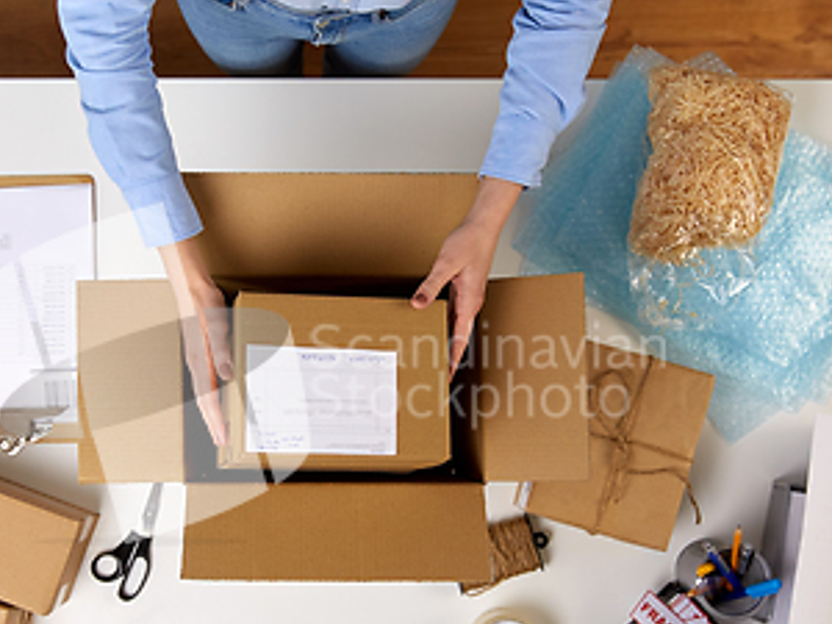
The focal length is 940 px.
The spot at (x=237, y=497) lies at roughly 90 cm from the camera.
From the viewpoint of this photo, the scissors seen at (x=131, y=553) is 116 cm away.
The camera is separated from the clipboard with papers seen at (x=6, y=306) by 119 cm.
